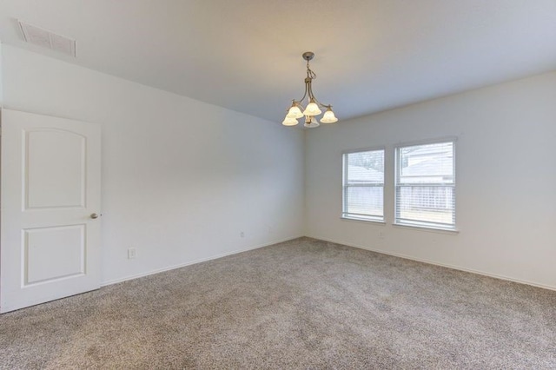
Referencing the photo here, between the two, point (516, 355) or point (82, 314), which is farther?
point (82, 314)

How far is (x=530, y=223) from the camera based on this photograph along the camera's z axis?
302cm

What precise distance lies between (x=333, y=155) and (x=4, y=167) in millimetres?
4766

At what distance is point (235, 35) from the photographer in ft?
7.13

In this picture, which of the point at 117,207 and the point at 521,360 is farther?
the point at 117,207

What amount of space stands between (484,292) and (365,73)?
291cm

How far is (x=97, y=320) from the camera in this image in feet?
7.29

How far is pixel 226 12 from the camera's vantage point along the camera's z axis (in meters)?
1.90

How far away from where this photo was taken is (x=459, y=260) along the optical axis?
11.6 feet

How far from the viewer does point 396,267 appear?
11.8ft

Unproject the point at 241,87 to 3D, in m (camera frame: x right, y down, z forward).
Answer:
(-0.50, -1.34, 3.31)

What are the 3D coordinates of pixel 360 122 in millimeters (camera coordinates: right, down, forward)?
(1613, -1207, 4676)

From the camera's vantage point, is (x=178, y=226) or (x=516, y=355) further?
(x=178, y=226)

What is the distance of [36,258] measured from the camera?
2.47m

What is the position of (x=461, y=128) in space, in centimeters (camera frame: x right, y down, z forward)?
(266, -81, 349)

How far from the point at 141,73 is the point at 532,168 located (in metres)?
4.95

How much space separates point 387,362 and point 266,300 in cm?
129

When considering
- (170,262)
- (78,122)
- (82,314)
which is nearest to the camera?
(82,314)

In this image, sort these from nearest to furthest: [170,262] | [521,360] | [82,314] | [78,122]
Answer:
[521,360] → [82,314] → [78,122] → [170,262]

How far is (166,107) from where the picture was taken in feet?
11.5

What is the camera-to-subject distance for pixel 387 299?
2637 mm

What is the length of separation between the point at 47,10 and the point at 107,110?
1233 millimetres

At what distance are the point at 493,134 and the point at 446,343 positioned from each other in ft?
9.29
